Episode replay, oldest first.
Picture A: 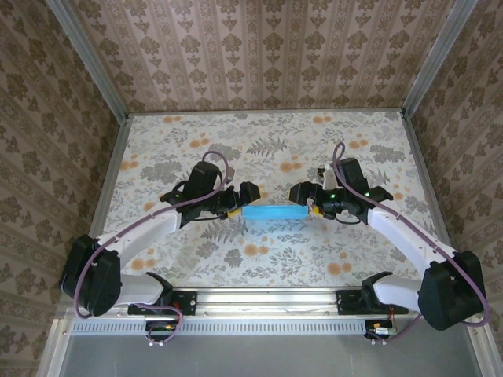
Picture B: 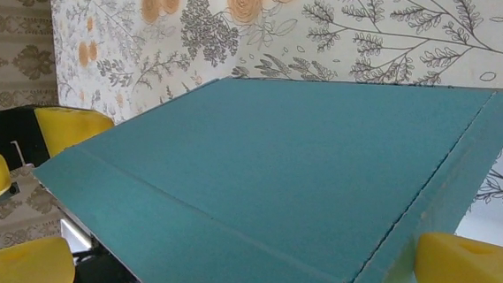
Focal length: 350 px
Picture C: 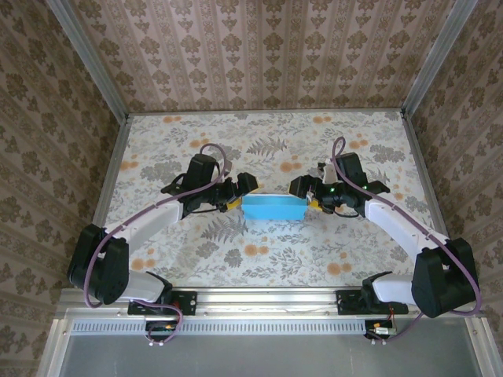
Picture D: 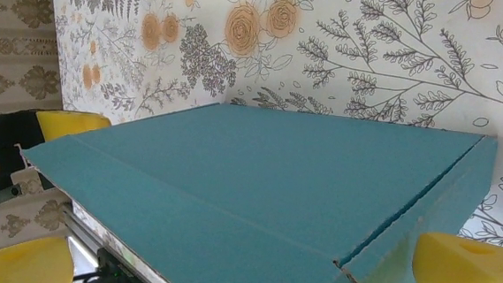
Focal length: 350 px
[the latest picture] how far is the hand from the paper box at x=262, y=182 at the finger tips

approx. 0.038 m

